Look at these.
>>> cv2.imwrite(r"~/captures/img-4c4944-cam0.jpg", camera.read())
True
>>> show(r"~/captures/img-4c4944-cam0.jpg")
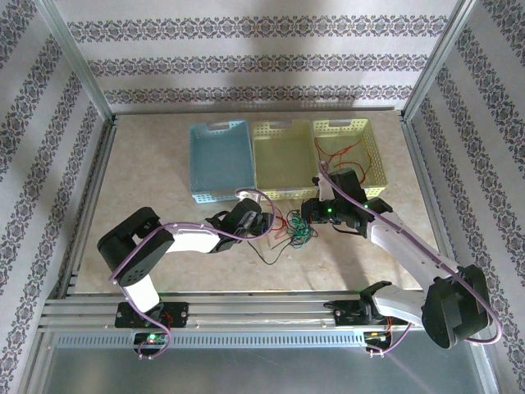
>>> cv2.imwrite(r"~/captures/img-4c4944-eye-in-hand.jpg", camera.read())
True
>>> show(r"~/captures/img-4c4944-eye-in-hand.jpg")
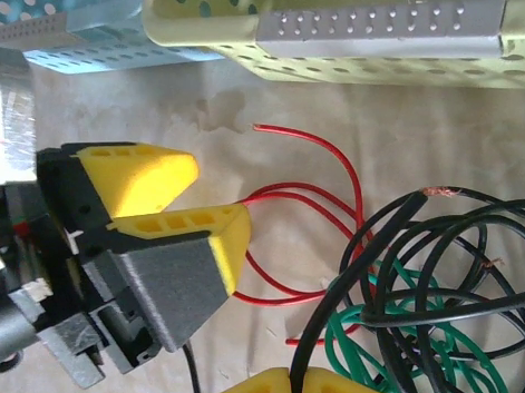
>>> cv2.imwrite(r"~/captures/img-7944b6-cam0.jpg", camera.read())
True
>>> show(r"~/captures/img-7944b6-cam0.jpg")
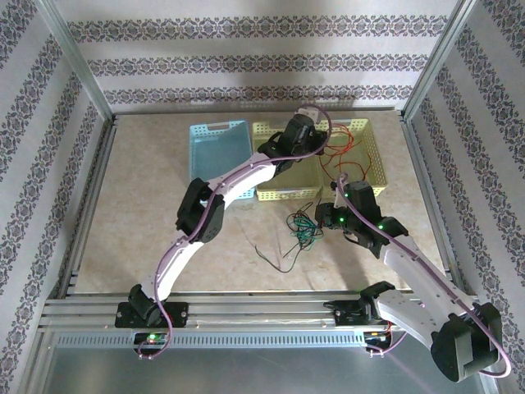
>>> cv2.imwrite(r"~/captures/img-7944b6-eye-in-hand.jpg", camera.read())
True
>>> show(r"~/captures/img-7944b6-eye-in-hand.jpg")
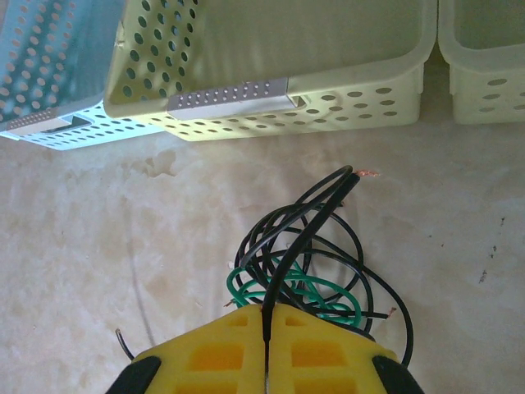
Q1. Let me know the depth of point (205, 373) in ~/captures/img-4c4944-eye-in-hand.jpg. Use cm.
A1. 25.7

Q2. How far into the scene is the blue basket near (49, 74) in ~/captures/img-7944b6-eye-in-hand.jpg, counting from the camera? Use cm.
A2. 38.5

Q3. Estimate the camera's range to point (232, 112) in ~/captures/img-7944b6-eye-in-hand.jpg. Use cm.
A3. 18.4

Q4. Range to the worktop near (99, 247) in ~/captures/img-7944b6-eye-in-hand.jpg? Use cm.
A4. 32.8

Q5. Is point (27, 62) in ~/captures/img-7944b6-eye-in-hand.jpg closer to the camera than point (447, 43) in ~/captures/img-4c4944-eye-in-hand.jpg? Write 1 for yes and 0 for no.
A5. 0

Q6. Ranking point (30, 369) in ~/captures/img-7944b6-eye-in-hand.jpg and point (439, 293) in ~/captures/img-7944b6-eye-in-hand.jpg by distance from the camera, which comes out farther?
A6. point (30, 369) in ~/captures/img-7944b6-eye-in-hand.jpg

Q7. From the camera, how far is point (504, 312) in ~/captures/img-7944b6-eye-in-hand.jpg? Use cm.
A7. 16.8

